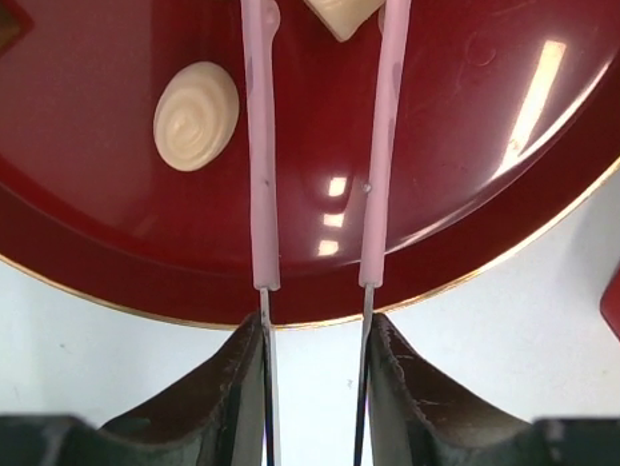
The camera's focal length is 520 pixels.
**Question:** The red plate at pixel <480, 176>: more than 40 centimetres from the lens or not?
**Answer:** No

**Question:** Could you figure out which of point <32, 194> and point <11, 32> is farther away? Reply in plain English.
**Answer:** My answer is point <32, 194>.

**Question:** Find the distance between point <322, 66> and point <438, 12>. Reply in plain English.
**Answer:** Close to 4.2 centimetres.

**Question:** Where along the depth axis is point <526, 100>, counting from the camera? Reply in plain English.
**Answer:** Point <526, 100> sits about 18.1 centimetres away.

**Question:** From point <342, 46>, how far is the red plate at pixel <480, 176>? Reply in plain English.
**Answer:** About 6.9 centimetres.

